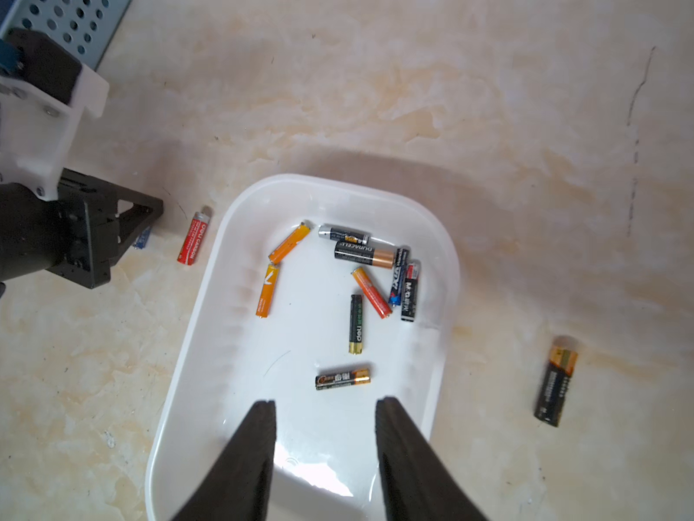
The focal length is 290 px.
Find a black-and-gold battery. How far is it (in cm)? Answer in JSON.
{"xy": [556, 381], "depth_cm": 19.9}
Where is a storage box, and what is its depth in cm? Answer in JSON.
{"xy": [299, 342], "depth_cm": 24.9}
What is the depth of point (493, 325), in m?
0.22
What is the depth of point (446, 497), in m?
0.06
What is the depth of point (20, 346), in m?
0.32
